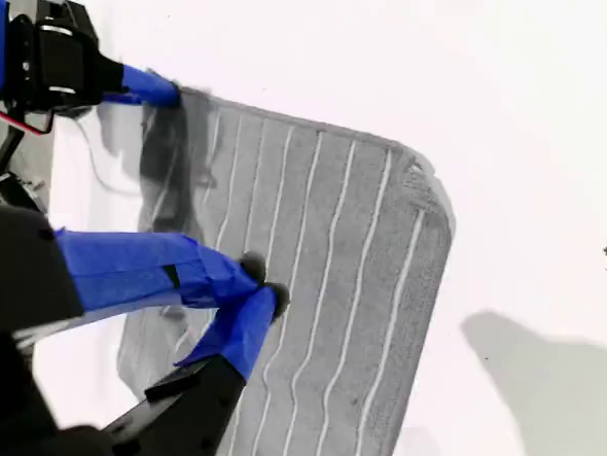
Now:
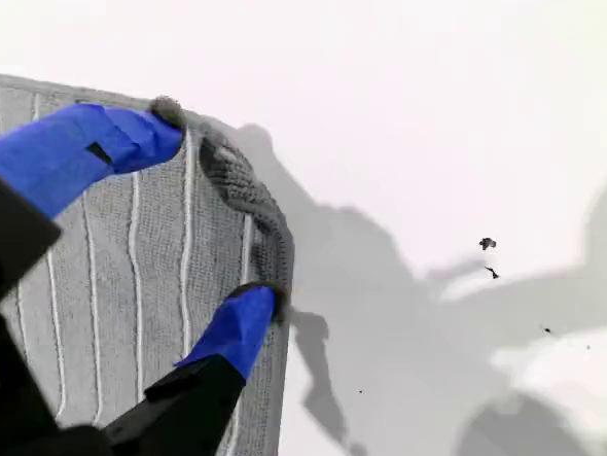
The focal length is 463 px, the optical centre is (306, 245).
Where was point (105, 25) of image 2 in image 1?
[341, 77]
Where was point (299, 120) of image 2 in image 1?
[475, 153]
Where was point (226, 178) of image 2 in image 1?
[412, 185]
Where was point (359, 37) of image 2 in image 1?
[533, 98]
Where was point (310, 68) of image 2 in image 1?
[490, 116]
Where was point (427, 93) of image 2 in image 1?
[582, 141]
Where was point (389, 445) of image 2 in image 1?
[507, 417]
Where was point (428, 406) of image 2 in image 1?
[547, 387]
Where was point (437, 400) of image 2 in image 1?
[556, 384]
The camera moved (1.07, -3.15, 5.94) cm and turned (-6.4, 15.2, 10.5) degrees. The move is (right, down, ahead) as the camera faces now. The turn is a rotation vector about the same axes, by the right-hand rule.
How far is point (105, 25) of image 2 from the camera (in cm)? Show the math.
In image 1: (341, 77)
Lens distortion: small
Without the rotation = (341, 77) rotated by (6.4, -15.2, -10.5) degrees = (177, 18)
Parallax in x = 177 − 105 = 72 px
Pixels from centre = 177 − 306 = -129 px
Depth = (focal length × move right − pixels from centre × move ahead) ÷ parallax = (463 × 1.07 − (-129) × 5.94) ÷ 72 = (495.41 − (-766.26)) ÷ 72 = 1261.67 ÷ 72 = 17.5 cm
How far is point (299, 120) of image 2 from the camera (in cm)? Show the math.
In image 1: (475, 153)
Lens distortion: small
Without the rotation = (475, 153) rotated by (6.4, -15.2, -10.5) degrees = (326, 86)
Parallax in y = 86 − 120 = -34 px
Pixels from centre = 86 − 245 = -159 px
Depth = (focal length × move down − pixels from centre × move ahead) ÷ parallax = (463 × (-3.15) − (-159) × 5.94) ÷ (-34) = (-1458.45 − (-944.46)) ÷ (-34) = -513.99 ÷ (-34) = 15.1 cm
